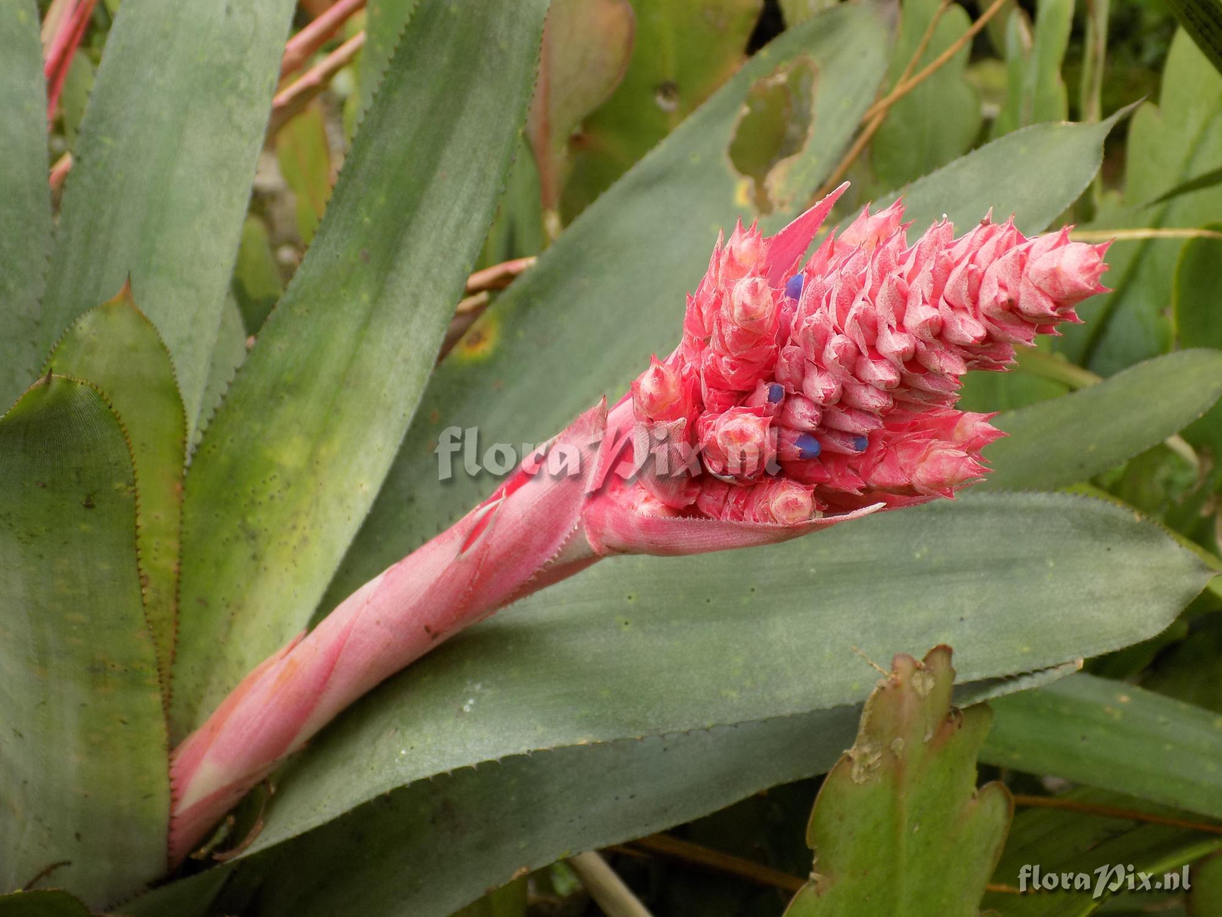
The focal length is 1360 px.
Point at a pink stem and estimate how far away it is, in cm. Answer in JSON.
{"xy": [386, 632], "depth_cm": 40.2}
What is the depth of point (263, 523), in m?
0.475
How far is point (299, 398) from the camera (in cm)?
47.8
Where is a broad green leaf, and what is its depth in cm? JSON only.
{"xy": [753, 640], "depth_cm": 43.7}
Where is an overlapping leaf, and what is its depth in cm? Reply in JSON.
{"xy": [150, 441], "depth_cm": 43.7}
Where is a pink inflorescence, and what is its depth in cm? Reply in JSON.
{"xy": [848, 364], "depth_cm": 32.4}
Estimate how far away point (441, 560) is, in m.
0.393
